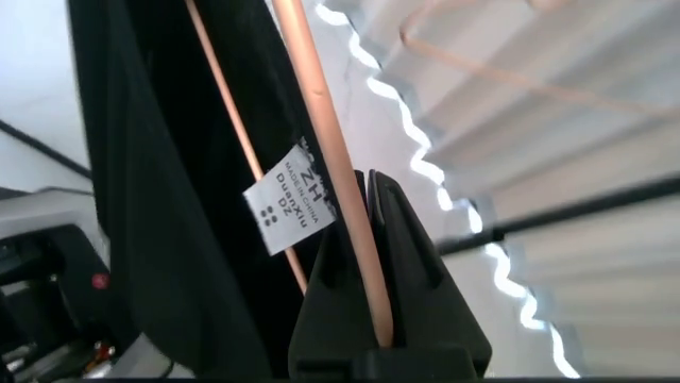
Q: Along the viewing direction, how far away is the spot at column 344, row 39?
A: approx. 151.1cm
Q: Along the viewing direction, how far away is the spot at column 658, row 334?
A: approx. 112.7cm
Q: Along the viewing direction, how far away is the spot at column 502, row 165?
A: approx. 123.3cm
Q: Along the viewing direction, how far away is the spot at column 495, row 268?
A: approx. 142.6cm
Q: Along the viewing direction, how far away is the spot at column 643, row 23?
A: approx. 76.5cm
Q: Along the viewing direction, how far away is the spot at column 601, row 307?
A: approx. 120.9cm
